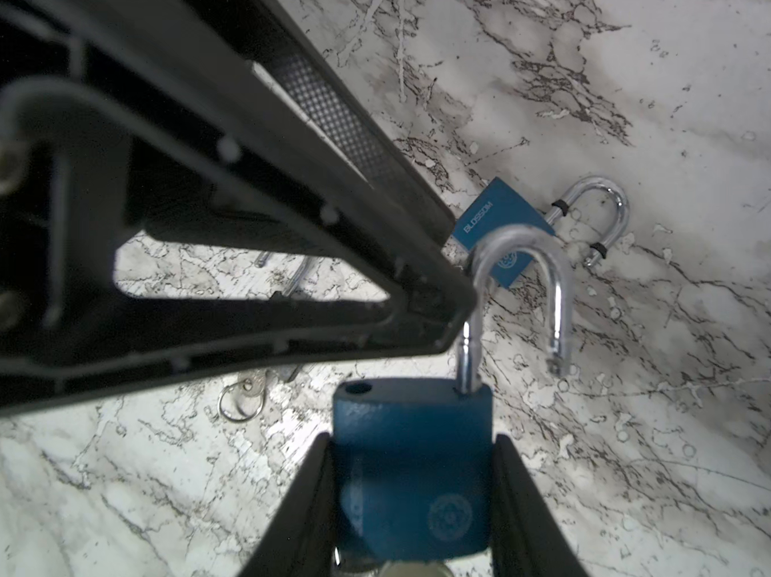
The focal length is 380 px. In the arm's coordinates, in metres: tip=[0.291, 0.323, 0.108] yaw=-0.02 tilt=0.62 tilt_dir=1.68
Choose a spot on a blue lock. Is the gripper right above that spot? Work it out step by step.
Blue lock: pixel (409, 468)
Going straight down, the gripper lands at: (416, 457)
Offset right in the image: about 0.000 m
Offset up in the image: about 0.003 m
Image right, in the arm's axes = (cos(yaw), sin(yaw)) = (cos(-0.02), sin(-0.02)) = (1.000, -0.020)
Image up, in the arm's axes = (-sin(yaw), cos(yaw)) = (0.020, 1.000)
Move = offset right * image right + offset up * image up = 0.000 * (1.000, -0.020) + 0.003 * (0.020, 1.000) = (0.000, 0.003) m
Target = tip + move = (0.291, 0.323) + (0.000, 0.003) = (0.291, 0.326) m
Distance to move = sqrt(0.000^2 + 0.003^2) = 0.003 m
Lined up (within 0.02 m)? 0.003 < 0.02, so yes
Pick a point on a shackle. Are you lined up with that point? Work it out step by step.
Shackle: pixel (520, 265)
Going straight down, the gripper lands at: (416, 457)
Offset right in the image: about 0.041 m
Offset up in the image: about 0.051 m
Image right, in the arm's axes = (cos(yaw), sin(yaw)) = (cos(-0.02), sin(-0.02)) = (1.000, -0.020)
Image up, in the arm's axes = (-sin(yaw), cos(yaw)) = (0.020, 1.000)
Move = offset right * image right + offset up * image up = 0.041 * (1.000, -0.020) + 0.051 * (0.020, 1.000) = (0.042, 0.050) m
Target = tip + move = (0.291, 0.323) + (0.042, 0.050) = (0.333, 0.373) m
Distance to move = sqrt(0.042^2 + 0.050^2) = 0.065 m
Lined up (within 0.02 m)? 0.065 >= 0.02, so no
